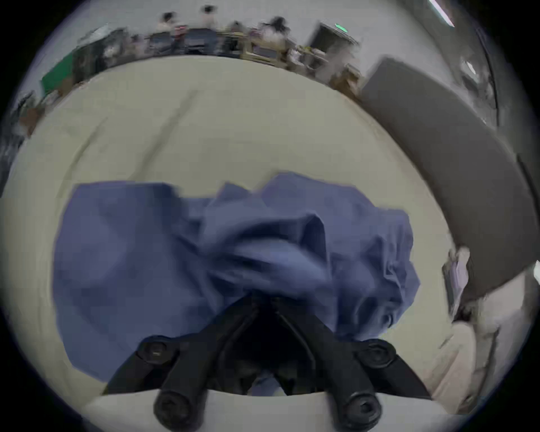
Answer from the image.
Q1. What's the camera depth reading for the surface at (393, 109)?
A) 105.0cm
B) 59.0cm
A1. B

